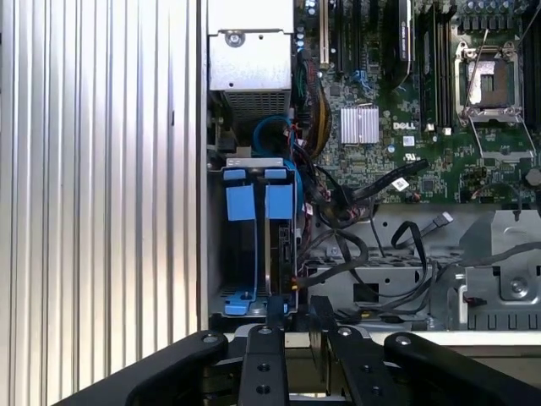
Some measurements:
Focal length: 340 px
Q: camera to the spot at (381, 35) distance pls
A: 39.5 cm
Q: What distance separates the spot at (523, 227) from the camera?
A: 30.8 cm
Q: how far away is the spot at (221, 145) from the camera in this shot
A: 27.5 cm
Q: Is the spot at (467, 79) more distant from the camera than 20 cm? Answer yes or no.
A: Yes
